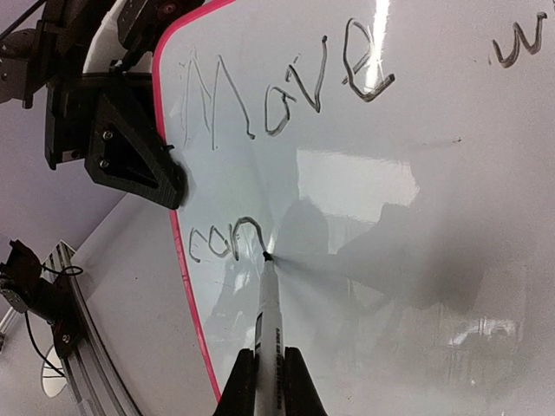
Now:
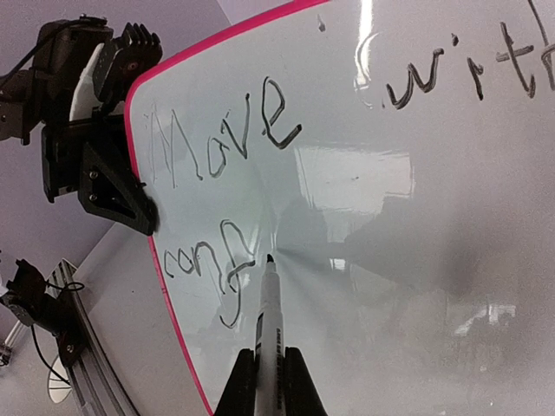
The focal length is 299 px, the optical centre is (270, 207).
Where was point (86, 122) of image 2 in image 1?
[102, 76]
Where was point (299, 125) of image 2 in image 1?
[392, 75]
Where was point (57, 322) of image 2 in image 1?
[53, 310]
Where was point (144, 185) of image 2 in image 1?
[171, 147]
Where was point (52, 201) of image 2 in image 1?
[54, 168]
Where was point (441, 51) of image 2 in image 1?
[545, 15]
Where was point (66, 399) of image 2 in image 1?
[60, 393]
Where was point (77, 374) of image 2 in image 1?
[73, 367]
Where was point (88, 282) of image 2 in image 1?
[88, 266]
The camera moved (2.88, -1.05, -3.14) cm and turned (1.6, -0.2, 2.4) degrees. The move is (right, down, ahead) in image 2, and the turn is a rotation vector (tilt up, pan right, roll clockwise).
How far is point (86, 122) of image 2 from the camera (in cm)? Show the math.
Same point in image 1: (102, 76)
Lens distortion: too large to triangulate
Depth: about 19.8 cm
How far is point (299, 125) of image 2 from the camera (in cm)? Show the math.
Same point in image 1: (392, 75)
Lens distortion: too large to triangulate
Depth: about 12.8 cm
